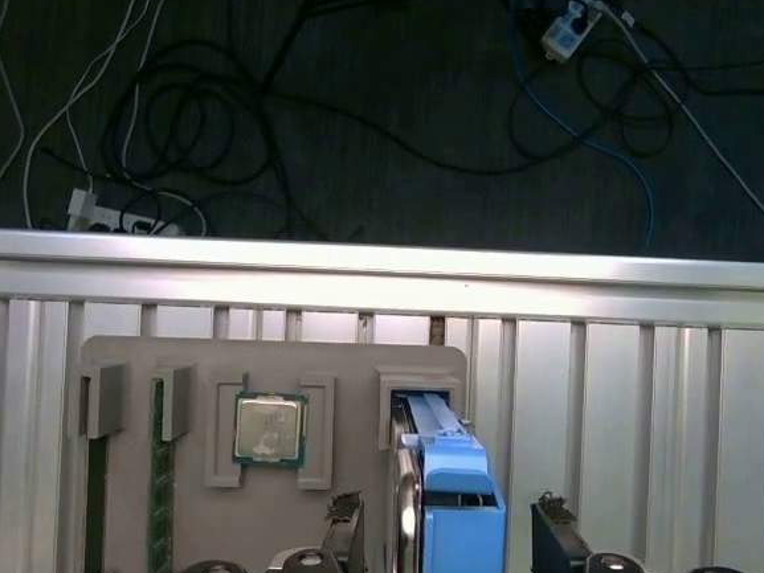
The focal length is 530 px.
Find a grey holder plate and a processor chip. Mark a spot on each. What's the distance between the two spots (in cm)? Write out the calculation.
Grey holder plate: pixel (335, 365), depth ≈ 28.2 cm
Processor chip: pixel (268, 428), depth ≈ 26.7 cm
Gap in the image plane ≈ 4.5 cm
Depth gap = 28.2 - 26.7 = 1.5 cm
Distance = √(gap in the image plane² + depth gap²) = √(4.5² + 1.5²) = 4.7 cm
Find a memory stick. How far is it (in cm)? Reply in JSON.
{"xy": [159, 478], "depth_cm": 26.0}
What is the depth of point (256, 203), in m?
1.11
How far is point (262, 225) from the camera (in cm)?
110.8
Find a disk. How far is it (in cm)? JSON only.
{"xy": [453, 522], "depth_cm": 13.1}
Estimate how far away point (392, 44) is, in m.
1.11
